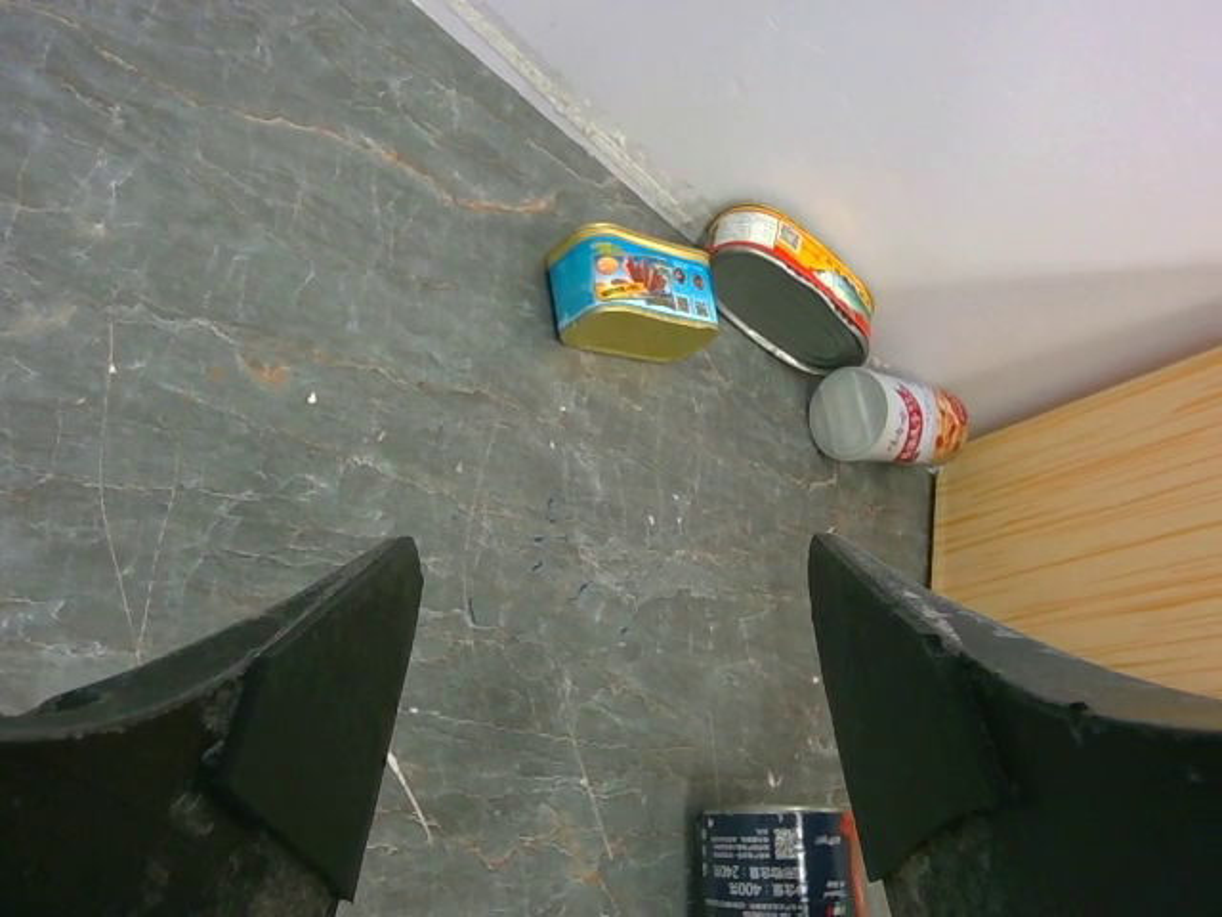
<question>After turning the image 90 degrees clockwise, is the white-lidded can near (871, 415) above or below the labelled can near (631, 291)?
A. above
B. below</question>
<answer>B.</answer>
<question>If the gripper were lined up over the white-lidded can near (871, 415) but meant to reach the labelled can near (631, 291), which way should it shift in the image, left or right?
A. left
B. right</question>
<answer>A.</answer>
